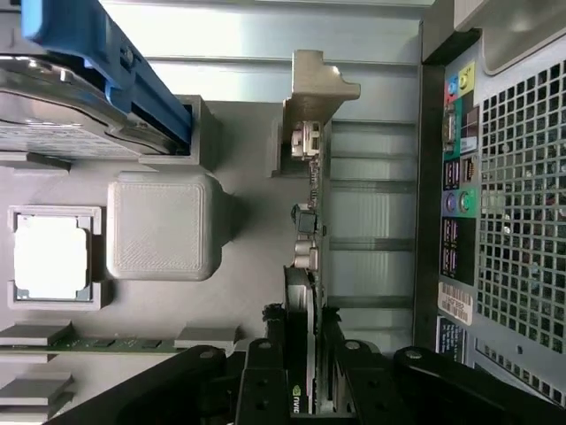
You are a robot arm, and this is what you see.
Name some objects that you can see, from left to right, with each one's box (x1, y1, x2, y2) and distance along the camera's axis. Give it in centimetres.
1. hard drive: [0, 56, 180, 159], 10.6 cm
2. gray plastic holder: [7, 205, 111, 311], 21.8 cm

